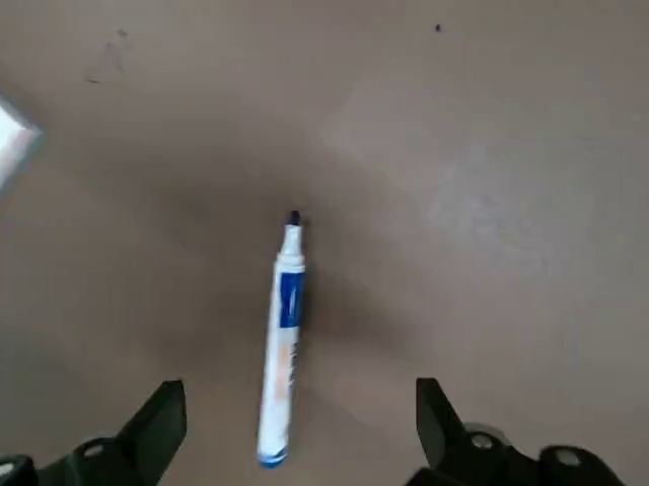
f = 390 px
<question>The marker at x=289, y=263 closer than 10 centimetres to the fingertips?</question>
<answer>Yes.</answer>
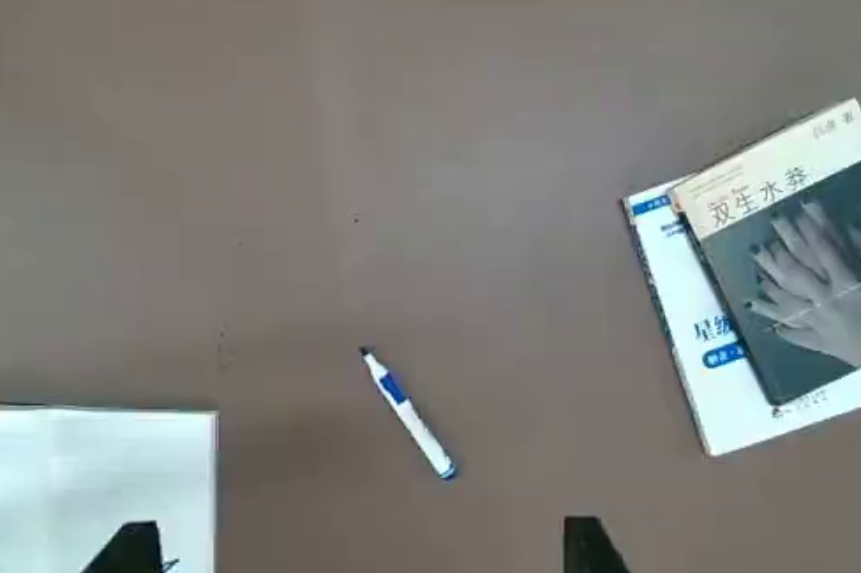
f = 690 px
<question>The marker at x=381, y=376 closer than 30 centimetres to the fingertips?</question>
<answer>No.</answer>
